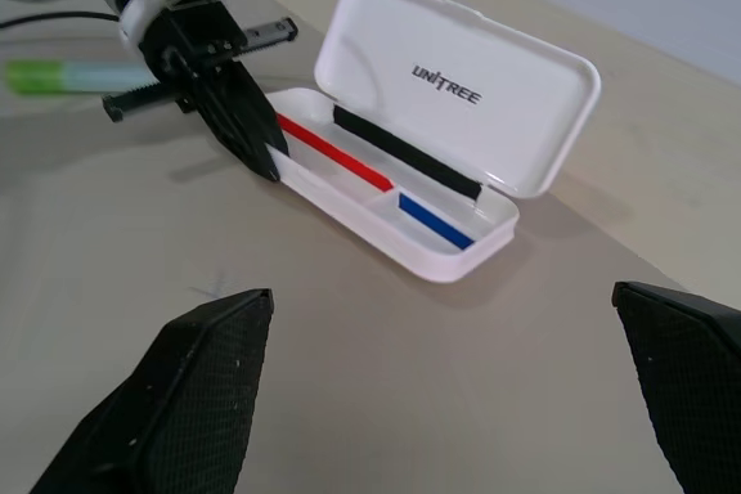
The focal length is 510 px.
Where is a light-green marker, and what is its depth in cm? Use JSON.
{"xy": [58, 76], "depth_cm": 35.8}
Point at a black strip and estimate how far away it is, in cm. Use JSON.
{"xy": [405, 153], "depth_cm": 36.6}
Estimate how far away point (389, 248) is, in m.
0.278
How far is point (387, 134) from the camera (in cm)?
36.8
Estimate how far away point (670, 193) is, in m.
0.418
